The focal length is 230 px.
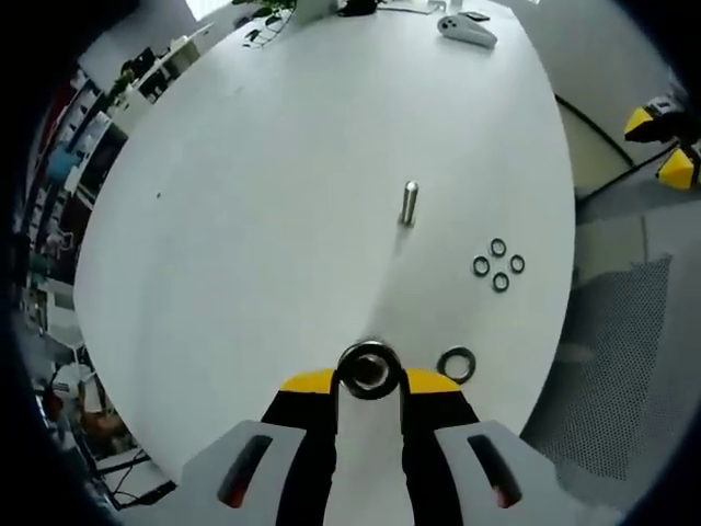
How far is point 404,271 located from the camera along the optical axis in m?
0.200

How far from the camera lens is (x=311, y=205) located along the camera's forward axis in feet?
0.726

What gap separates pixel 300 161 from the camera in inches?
9.25

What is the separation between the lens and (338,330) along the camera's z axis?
0.195m

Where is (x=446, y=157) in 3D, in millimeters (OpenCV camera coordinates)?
(87, -120, 221)

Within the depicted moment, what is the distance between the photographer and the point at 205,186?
246 mm

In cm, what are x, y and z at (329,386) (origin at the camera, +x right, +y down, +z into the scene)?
(-1.5, 4.8, 8.4)

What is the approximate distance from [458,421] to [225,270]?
0.245m

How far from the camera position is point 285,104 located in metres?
0.264

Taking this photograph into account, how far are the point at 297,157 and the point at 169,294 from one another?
0.240 m

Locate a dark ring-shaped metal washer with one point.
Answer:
[369,369]

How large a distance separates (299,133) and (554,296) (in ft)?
1.140

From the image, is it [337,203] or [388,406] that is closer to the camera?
[388,406]

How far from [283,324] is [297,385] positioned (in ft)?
0.417

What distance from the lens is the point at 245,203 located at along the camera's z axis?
0.231 metres

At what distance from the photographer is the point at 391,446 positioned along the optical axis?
0.553 feet

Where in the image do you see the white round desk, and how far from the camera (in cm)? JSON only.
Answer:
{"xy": [273, 164], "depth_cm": 23.8}

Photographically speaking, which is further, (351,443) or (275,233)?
(275,233)
